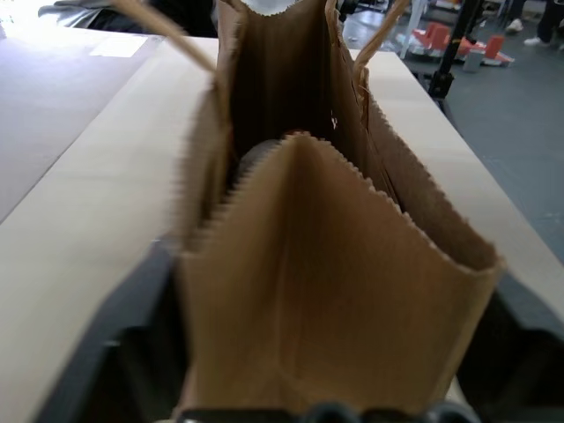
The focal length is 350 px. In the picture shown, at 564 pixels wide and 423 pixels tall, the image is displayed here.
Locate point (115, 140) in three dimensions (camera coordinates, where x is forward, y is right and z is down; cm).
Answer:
(34.1, -16.5, -7.1)

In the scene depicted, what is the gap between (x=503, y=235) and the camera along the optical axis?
26.5 cm

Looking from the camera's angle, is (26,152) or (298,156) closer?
(298,156)

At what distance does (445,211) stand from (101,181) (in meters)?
0.290

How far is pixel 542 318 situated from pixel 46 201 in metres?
0.311

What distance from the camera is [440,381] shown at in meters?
0.067

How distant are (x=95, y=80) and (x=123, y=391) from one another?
49.1 cm

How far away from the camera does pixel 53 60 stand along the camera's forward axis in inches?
19.73

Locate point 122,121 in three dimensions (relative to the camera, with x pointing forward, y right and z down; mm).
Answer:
(374, -173, -99)

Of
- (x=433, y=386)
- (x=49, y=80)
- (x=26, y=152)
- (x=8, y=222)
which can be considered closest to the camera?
(x=433, y=386)

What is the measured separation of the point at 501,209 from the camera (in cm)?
28.8

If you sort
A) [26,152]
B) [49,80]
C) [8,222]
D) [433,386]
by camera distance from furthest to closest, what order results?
[49,80], [26,152], [8,222], [433,386]

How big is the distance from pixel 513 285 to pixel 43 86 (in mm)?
529

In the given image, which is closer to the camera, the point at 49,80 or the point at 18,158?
the point at 18,158

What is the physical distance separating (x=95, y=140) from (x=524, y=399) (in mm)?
373

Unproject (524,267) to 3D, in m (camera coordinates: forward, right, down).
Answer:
(0.241, 0.172, 0.039)

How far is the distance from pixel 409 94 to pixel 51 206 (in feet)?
1.431

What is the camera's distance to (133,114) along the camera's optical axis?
38.6cm

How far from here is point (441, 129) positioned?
1.286ft

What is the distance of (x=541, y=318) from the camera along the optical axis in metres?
0.064

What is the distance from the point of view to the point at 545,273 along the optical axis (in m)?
0.236

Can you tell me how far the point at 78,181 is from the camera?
28.8cm

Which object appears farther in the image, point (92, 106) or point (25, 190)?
point (92, 106)
